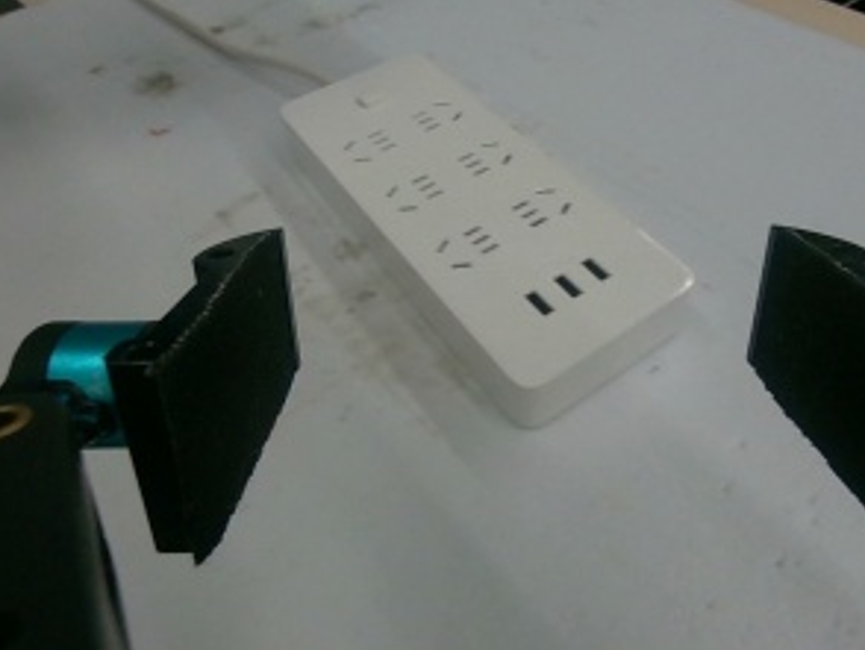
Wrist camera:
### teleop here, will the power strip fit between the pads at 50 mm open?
No

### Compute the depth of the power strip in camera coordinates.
268 mm

